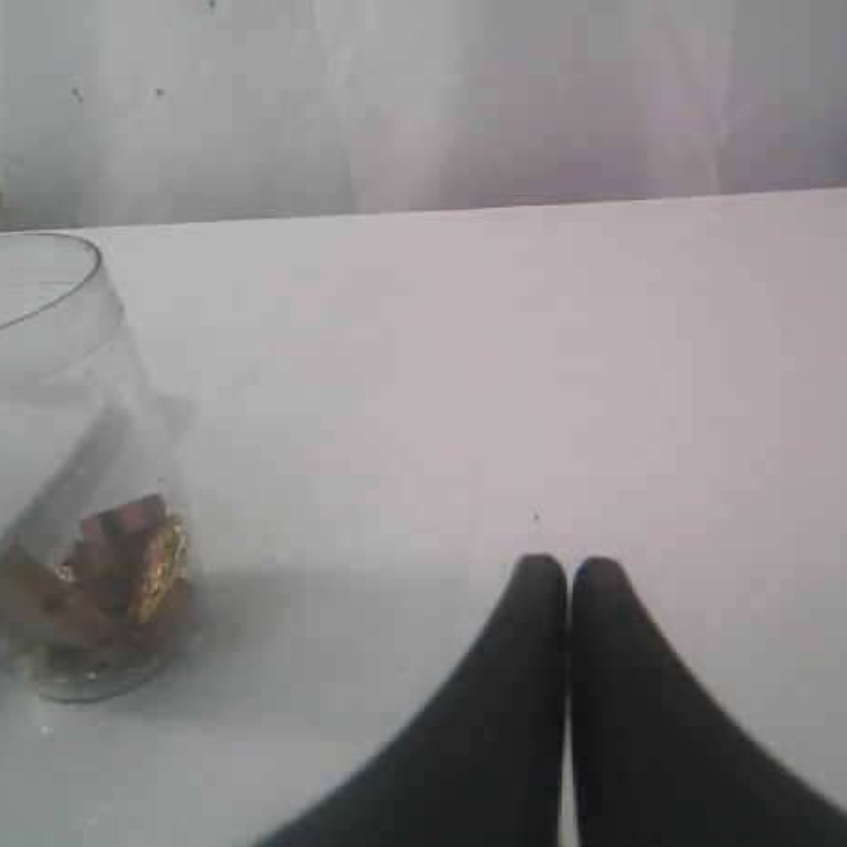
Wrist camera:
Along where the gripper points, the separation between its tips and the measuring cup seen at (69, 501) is 130 mm.
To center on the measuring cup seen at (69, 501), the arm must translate left.
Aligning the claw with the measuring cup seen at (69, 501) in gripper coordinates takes 135 mm to the left and 40 mm down.
